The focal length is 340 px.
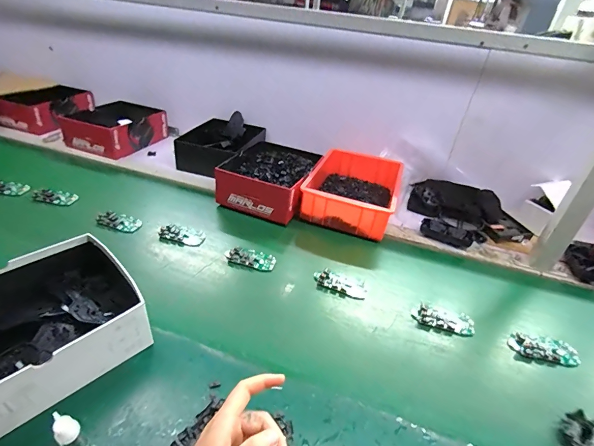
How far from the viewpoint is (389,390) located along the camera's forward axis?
0.470 m

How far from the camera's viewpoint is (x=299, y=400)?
445mm

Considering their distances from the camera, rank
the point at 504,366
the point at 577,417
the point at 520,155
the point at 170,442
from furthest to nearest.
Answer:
the point at 520,155 → the point at 504,366 → the point at 577,417 → the point at 170,442

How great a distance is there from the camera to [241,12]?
94.5 cm

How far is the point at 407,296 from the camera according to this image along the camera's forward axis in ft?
2.076

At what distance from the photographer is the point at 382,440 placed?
1.359 ft

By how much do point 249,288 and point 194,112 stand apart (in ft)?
3.946

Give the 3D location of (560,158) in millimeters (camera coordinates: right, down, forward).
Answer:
(635, -156, 839)

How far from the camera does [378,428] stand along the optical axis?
0.425 metres

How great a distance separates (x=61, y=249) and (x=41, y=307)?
0.088m

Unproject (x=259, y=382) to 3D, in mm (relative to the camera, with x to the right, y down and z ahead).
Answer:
(-40, 168, 358)

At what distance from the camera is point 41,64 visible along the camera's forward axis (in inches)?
48.07

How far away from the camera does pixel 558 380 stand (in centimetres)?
51.9

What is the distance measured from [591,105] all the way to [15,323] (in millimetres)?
1157

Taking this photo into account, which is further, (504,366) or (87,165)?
(87,165)

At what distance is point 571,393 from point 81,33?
1.607m

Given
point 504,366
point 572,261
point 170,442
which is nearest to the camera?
point 170,442

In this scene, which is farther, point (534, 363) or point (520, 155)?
point (520, 155)

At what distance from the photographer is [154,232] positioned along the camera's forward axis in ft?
2.291

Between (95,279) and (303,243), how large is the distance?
0.391 meters

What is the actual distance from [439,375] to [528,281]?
356mm

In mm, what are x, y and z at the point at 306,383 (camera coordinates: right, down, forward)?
(13, 222, 471)

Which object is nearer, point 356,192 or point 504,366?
point 504,366
